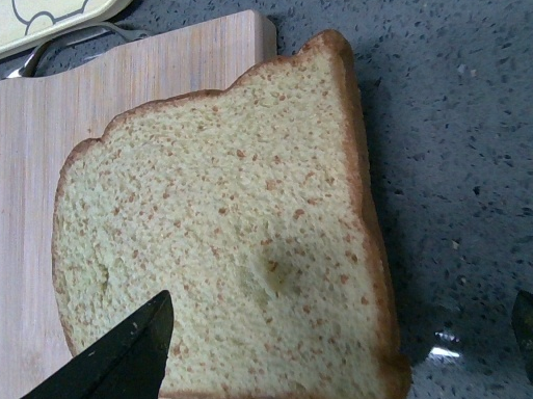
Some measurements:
### Fingertips to the bread located at (x=228, y=200): how far? Answer in a sentence.
It's 6cm.

### How far should I advance the hand so its fingertips are level with the wooden board located at (x=26, y=122)? Answer in a sentence.
That'd be 14cm.

### Find the left/right offset of the wooden board located at (x=26, y=122) relative to the tips of the gripper. Tell me briefly.
16cm to the left, more or less.

